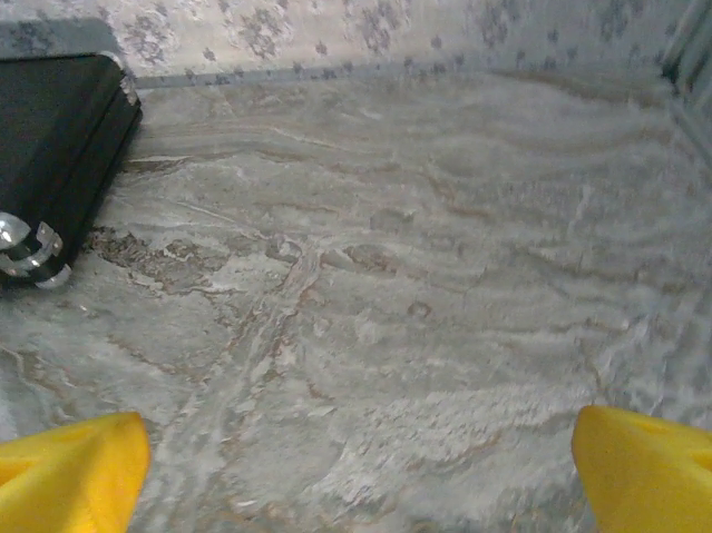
Question: In this picture, how far from the camera is the black case at (50, 121)? Tell me briefly.
Answer: Roughly 29.8 cm.

Question: What's the distance between the spot at pixel (507, 500) and the black case at (50, 121)? Answer in a sentence.
Answer: I'd say 36.8 cm.

Question: Which of the spot at pixel (315, 466) and the spot at pixel (178, 211) is the camera farther from? Answer in a sentence.
Answer: The spot at pixel (178, 211) is farther.

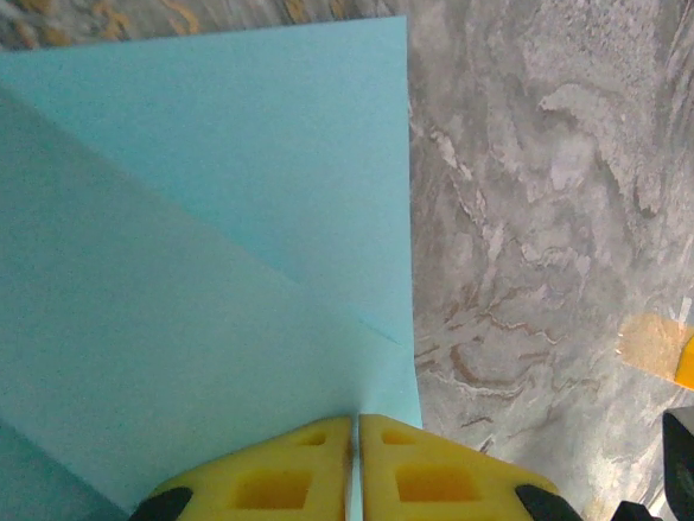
Question: In this picture, how far from the camera is the spot at pixel (437, 418)? Tell me briefly.
Answer: Roughly 11.7 cm.

Question: What's the distance between the spot at pixel (246, 176) and the paper at (195, 277)? Answer in a sentence.
Answer: I'd say 1.5 cm.

Question: Which of the spot at pixel (667, 12) and the paper at (195, 277) is the camera farther from? Answer in a sentence.
Answer: The spot at pixel (667, 12) is farther.

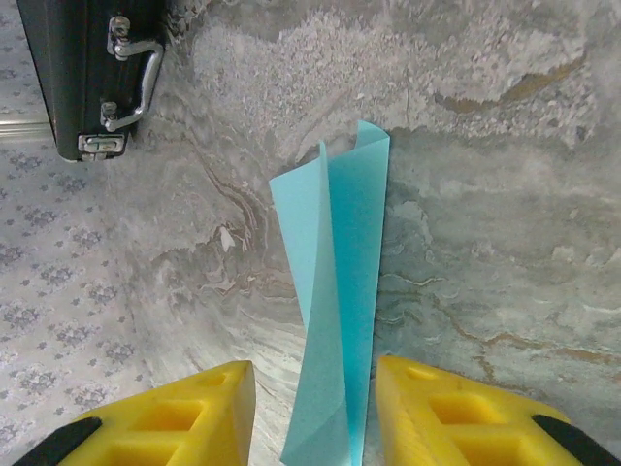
Question: In this picture, how far from the camera is the spot at pixel (244, 27)? Tell me briefly.
Answer: Roughly 19.4 cm.

Question: What's the distance between the spot at pixel (500, 405) and the spot at pixel (244, 27)? Answer in a sentence.
Answer: I'd say 19.9 cm.

Question: Which of the spot at pixel (53, 364) and the spot at pixel (239, 312) is the camera farther from? Answer in a sentence.
Answer: The spot at pixel (53, 364) is farther.

